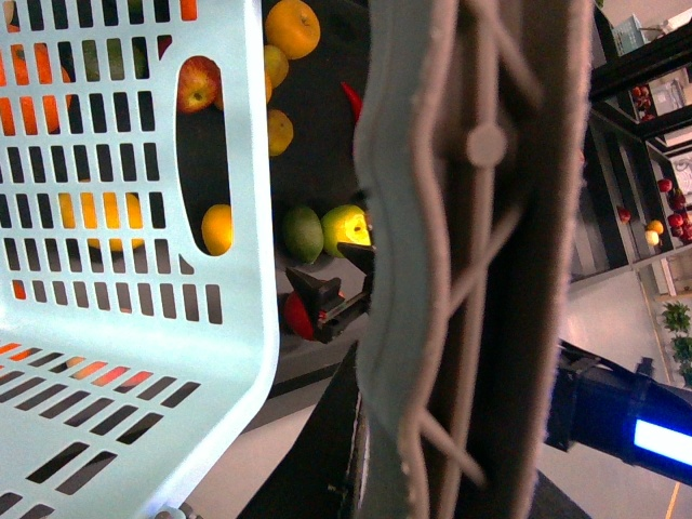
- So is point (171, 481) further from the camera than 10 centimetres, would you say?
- yes
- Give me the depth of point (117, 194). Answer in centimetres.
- Point (117, 194) sits about 24.7 centimetres away.
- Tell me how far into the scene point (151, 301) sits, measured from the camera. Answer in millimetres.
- Point (151, 301) sits about 263 millimetres away.
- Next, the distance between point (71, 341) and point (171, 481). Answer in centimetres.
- Close to 15.1 centimetres.
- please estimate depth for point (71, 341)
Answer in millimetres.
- That's 277 millimetres.
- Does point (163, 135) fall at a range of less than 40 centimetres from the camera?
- yes
